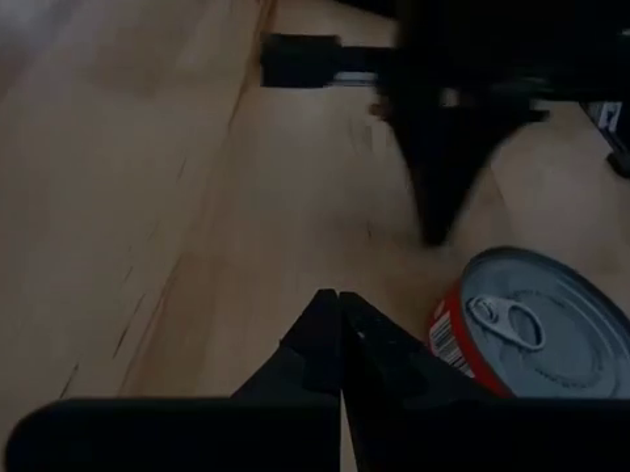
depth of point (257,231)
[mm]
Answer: 200
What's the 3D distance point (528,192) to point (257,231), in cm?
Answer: 20
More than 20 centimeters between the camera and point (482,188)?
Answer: Yes.
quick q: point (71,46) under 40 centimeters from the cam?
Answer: Yes.
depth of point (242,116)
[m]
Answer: 0.26
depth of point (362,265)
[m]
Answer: 0.20
